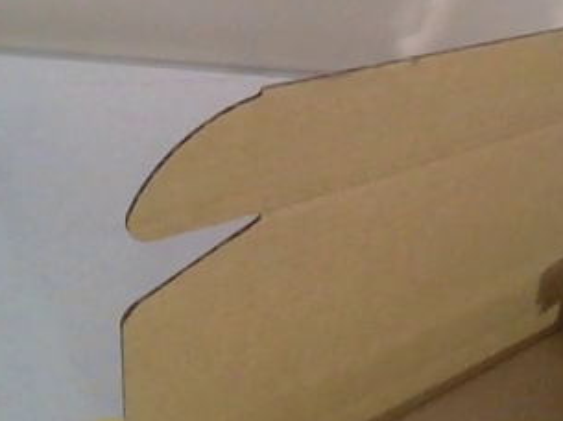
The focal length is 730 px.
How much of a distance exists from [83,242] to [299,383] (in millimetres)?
216

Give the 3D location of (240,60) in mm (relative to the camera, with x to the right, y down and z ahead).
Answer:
(-36, -138, 670)

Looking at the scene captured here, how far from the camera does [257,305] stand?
0.27 metres

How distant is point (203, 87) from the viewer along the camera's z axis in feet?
2.04

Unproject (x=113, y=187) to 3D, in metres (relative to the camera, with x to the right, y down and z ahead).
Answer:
(-0.117, -0.017, 0.526)

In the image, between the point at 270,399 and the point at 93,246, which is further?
the point at 93,246

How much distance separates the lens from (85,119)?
572mm

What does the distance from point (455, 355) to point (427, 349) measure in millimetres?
37

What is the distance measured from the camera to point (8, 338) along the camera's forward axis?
0.43 m

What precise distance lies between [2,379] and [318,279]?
0.721ft

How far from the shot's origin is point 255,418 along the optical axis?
0.33 meters

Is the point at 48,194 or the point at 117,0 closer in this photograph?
the point at 48,194

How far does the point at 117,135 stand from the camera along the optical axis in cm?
56.4

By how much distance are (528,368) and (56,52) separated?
465mm

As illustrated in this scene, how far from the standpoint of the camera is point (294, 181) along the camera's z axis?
0.23 meters

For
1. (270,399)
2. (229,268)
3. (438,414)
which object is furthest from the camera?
(438,414)

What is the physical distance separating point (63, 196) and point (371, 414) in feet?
0.84

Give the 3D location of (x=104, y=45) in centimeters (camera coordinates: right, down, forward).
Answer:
(-15.2, -14.4, 64.6)

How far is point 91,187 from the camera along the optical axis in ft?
1.72

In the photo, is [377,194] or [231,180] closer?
[231,180]

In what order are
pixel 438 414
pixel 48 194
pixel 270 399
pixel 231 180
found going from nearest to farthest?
pixel 231 180
pixel 270 399
pixel 438 414
pixel 48 194

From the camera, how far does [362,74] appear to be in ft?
0.71

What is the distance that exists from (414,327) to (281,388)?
0.249 feet
